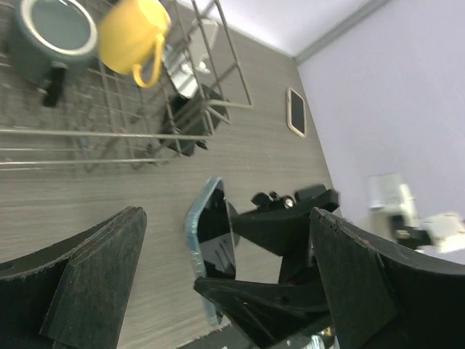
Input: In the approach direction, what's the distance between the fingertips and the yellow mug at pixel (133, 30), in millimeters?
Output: Approximately 317mm.
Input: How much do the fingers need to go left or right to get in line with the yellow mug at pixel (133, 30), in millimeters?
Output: I'd say 130mm left.
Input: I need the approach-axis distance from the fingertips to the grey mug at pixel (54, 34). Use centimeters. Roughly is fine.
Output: Something like 23cm.
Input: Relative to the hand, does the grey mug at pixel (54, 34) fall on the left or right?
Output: Easy: left.
